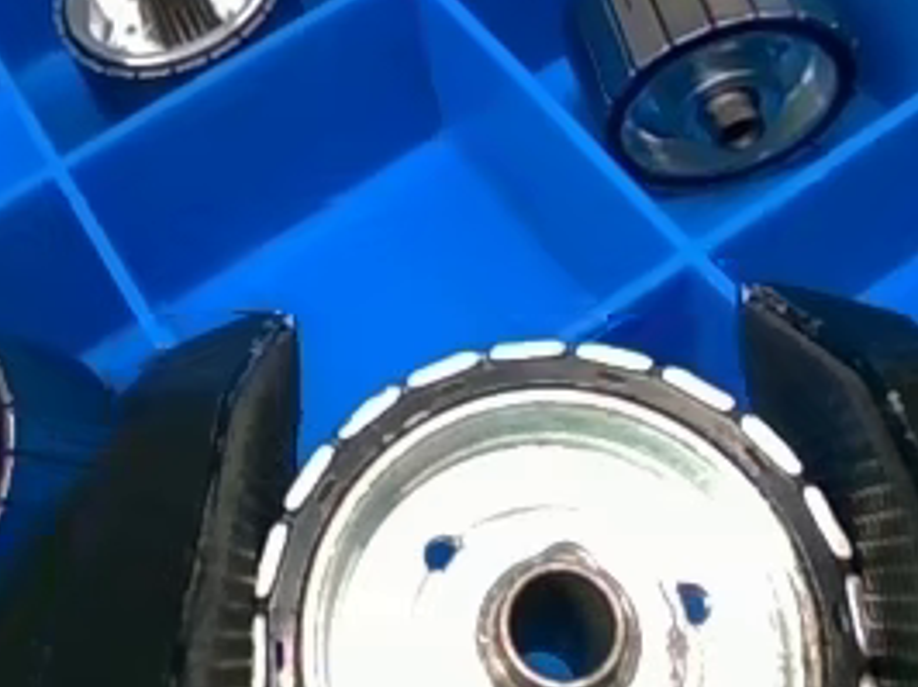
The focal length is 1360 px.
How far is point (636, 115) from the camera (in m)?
0.171
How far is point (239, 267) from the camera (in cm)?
19.2
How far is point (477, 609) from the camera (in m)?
0.084
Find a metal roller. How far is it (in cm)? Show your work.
Pixel: (564, 636)
Edges: (256, 653), (864, 663)
Size in the image = sqrt((864 - 256)^2 + (663 - 653)^2) = 608 px
Real size ≈ 3.6 cm
Distance = focal length * real size / size in the image = 1360 * 3.6 / 608 = 8.1 cm
